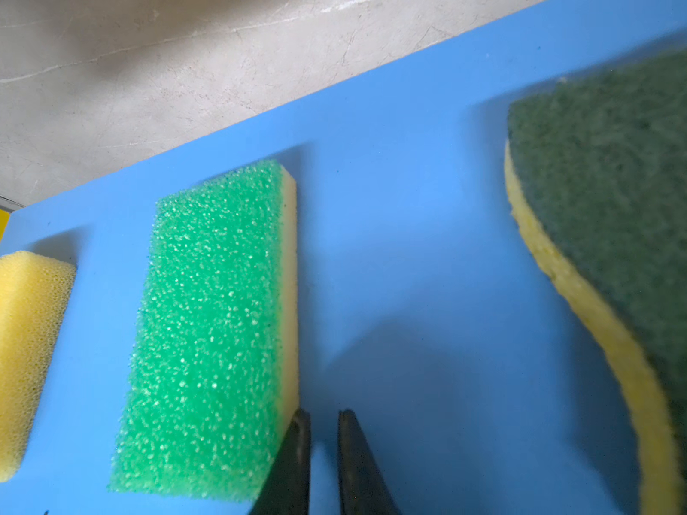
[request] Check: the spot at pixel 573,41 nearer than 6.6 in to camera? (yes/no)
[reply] yes
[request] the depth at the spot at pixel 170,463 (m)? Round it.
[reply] 0.09
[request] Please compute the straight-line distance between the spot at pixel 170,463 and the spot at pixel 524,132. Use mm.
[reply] 147
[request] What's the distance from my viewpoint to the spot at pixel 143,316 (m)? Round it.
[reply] 0.12
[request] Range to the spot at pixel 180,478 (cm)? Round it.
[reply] 9
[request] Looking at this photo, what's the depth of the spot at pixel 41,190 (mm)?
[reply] 469
